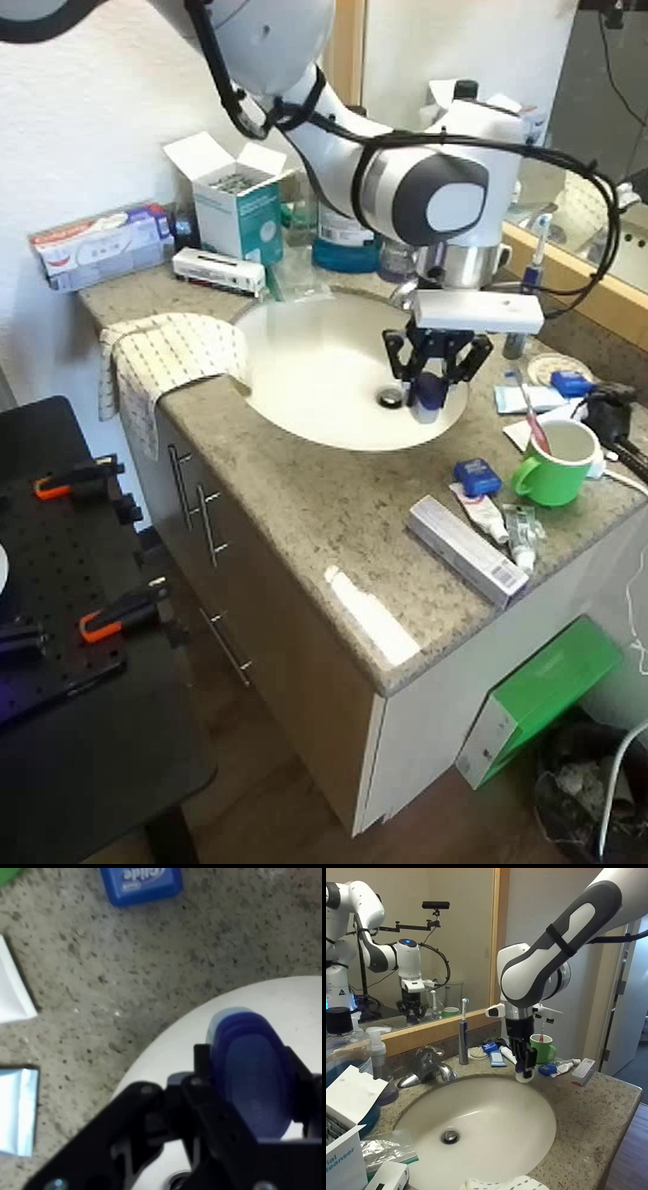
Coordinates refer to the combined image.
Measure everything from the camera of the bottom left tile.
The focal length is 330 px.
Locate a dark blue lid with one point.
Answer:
[253, 1083]

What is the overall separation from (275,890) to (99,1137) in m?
0.17

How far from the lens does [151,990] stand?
196 millimetres

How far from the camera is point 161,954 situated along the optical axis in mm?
192

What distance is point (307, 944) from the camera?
0.19m

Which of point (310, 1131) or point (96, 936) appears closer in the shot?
point (310, 1131)

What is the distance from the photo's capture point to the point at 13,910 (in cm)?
18.5

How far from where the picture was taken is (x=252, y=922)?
191mm

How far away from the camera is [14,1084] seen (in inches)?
7.65

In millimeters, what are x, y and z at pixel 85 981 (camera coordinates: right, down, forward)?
(-43, -28, 193)

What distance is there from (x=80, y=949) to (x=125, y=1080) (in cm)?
8.3

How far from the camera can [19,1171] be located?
213 mm

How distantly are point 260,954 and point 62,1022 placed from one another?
0.12 metres

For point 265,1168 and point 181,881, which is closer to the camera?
point 265,1168

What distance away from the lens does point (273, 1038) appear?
13.9cm

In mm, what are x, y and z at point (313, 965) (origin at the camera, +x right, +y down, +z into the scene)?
(94, -39, 197)

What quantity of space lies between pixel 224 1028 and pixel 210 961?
0.06m

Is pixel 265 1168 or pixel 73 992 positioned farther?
pixel 73 992
